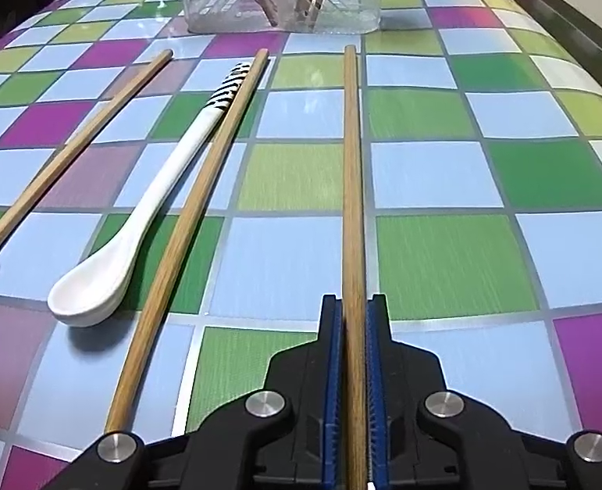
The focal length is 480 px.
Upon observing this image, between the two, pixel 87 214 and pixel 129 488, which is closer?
pixel 129 488

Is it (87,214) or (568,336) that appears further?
(87,214)

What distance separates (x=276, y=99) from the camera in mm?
233

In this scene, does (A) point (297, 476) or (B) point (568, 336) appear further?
(B) point (568, 336)

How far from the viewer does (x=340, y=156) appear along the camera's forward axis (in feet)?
0.639

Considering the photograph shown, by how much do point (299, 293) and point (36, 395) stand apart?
88 millimetres

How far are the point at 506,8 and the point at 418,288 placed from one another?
300 mm

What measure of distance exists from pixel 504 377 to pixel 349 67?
0.194 meters

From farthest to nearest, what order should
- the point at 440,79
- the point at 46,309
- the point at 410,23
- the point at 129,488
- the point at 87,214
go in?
the point at 410,23 → the point at 440,79 → the point at 87,214 → the point at 46,309 → the point at 129,488

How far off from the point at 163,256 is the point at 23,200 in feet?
0.279

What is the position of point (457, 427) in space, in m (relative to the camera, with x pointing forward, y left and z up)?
(0.074, -0.025, -0.031)

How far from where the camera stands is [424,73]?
247 mm

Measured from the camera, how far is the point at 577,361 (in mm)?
116

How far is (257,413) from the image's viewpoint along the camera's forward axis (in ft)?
0.264

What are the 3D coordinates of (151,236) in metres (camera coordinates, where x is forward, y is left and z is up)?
(0.166, 0.054, 0.002)

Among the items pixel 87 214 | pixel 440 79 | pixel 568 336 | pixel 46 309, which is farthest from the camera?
pixel 440 79

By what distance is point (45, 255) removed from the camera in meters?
0.163

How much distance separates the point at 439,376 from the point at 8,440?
0.388ft

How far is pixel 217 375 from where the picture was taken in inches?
5.00

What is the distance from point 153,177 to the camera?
193mm

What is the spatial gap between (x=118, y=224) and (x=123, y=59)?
0.577 feet

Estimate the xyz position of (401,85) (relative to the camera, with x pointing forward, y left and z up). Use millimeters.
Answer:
(236, -52, 83)

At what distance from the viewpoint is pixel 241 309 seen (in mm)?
142
